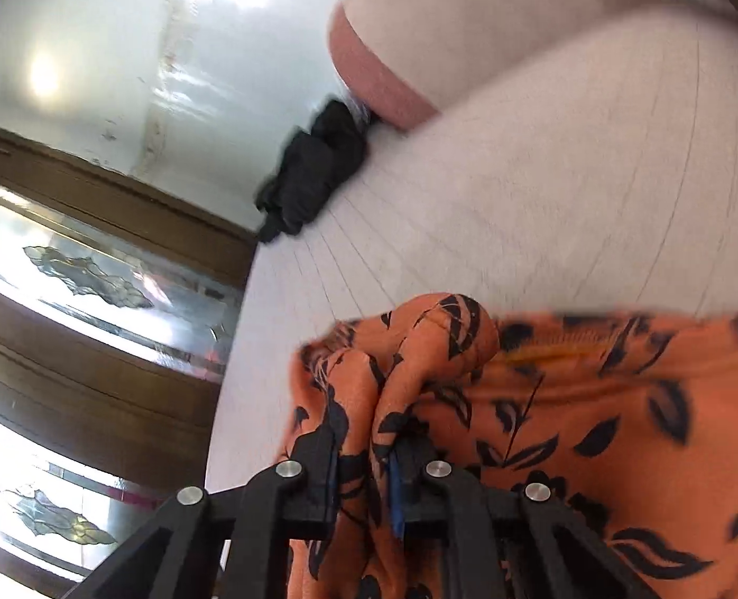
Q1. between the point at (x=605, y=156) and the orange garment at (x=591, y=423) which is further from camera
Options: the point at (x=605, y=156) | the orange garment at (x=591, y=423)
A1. the point at (x=605, y=156)

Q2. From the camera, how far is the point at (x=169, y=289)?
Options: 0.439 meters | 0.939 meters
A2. 0.939 meters

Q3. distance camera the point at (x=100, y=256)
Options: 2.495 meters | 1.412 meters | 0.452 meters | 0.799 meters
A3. 0.799 meters

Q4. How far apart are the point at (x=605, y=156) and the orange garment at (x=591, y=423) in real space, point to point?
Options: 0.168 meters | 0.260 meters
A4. 0.168 meters

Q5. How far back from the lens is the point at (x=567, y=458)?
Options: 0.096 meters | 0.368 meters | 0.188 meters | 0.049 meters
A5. 0.096 meters

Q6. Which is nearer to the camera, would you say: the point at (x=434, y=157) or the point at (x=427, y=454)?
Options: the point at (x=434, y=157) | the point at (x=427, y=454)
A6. the point at (x=427, y=454)

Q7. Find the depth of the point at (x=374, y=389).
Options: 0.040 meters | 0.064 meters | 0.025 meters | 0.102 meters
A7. 0.102 meters

